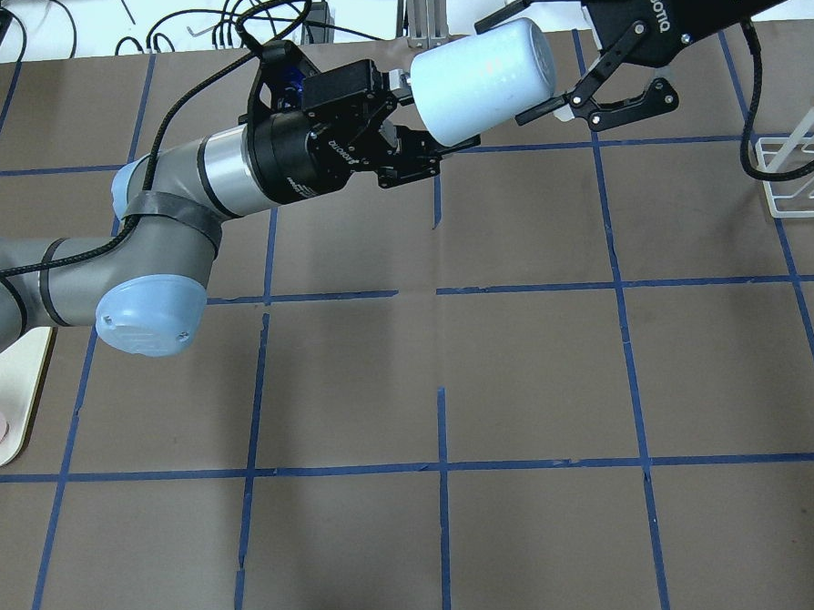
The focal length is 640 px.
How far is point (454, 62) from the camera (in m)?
0.427
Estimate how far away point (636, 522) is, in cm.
74.8
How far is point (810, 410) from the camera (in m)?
0.794
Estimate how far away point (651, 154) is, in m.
0.957
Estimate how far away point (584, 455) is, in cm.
78.2
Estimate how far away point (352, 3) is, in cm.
123.3
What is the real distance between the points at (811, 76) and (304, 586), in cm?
104.5
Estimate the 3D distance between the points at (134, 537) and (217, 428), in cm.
15.7
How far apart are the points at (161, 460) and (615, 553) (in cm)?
56.6
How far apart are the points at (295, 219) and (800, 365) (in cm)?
71.6
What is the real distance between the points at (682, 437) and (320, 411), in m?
0.454
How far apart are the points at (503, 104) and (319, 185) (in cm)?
17.2
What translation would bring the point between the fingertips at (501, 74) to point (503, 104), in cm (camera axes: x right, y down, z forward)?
0.0, 2.7, -1.7
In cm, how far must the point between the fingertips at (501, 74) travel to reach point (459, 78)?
4.1
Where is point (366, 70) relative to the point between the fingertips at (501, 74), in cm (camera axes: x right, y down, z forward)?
-9.6, -0.2, -0.1
